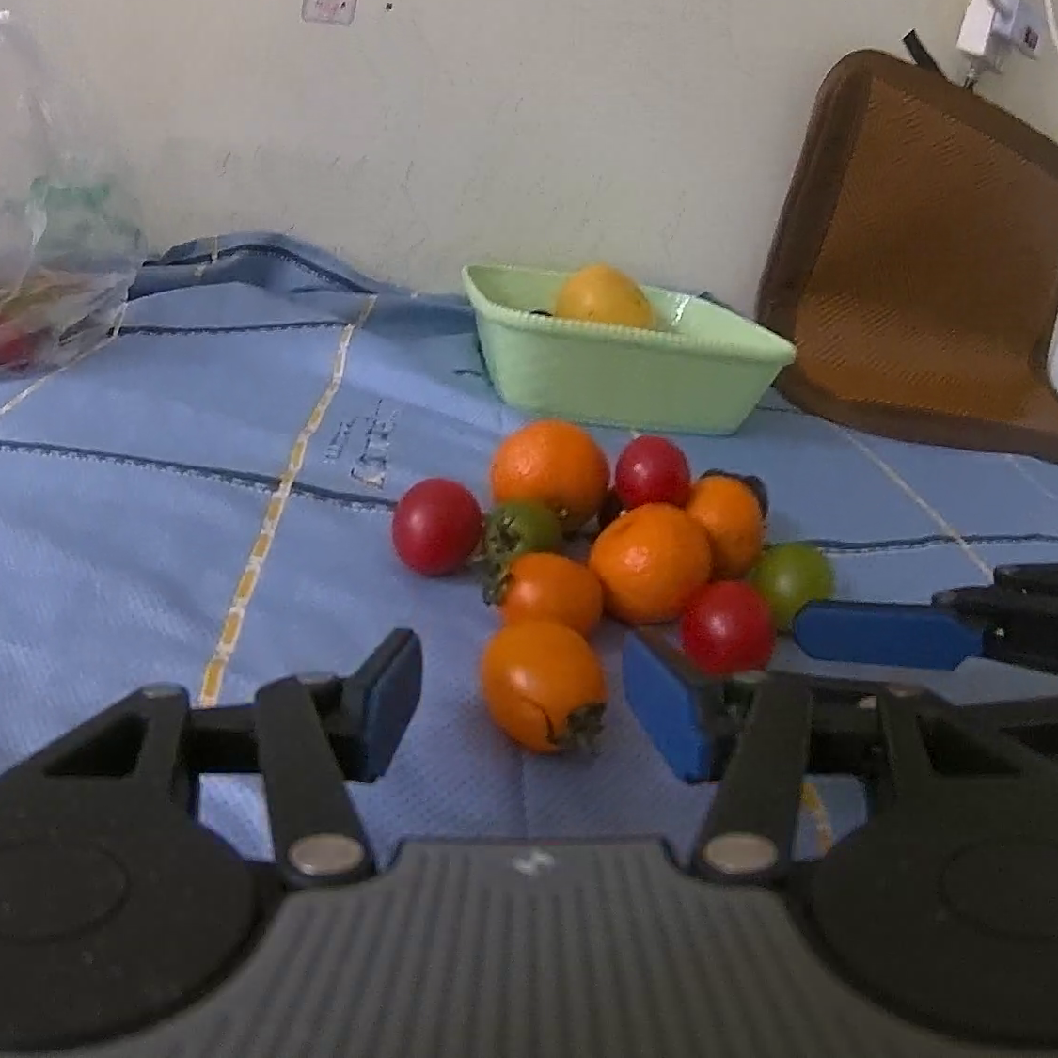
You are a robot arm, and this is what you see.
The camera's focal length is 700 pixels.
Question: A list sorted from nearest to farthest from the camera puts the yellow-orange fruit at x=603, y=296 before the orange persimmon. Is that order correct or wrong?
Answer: wrong

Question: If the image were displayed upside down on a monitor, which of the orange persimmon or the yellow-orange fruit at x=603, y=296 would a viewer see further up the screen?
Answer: the orange persimmon

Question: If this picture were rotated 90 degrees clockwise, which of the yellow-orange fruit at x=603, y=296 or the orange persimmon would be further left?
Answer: the orange persimmon

